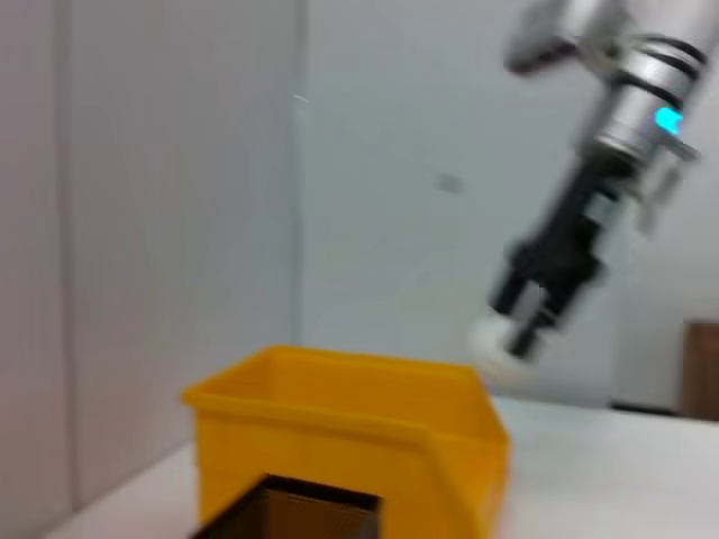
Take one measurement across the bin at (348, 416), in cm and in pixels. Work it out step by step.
True span ≈ 23.6 cm
Opposite edges: (195, 431), (508, 455)
Apparent span = sqrt((508 - 195)^2 + (455 - 431)^2) = 314 px
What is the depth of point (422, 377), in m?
0.552
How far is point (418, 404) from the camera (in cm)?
55.7
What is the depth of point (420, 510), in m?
0.439
